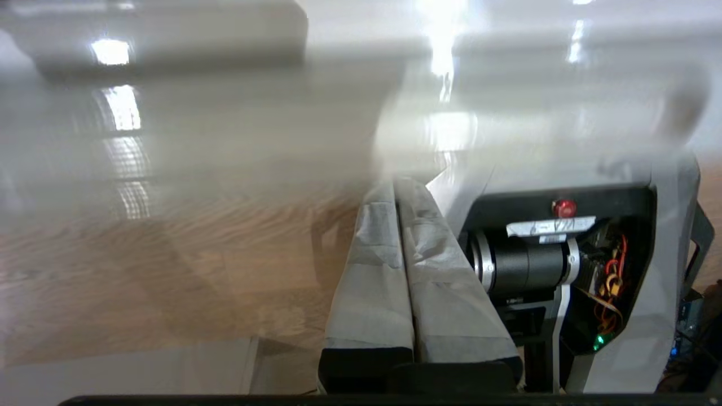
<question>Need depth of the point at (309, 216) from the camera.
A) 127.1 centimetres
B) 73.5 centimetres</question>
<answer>B)</answer>
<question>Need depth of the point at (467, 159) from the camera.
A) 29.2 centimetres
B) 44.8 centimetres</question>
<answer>B)</answer>
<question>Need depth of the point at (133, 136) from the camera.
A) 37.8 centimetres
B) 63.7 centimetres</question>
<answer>B)</answer>
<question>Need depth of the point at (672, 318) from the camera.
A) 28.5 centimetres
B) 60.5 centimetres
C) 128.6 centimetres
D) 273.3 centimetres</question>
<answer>B)</answer>
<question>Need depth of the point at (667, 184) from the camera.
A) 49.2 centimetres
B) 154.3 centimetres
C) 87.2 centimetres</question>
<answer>A)</answer>
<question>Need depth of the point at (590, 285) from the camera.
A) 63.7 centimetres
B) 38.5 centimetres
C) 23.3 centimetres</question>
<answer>A)</answer>
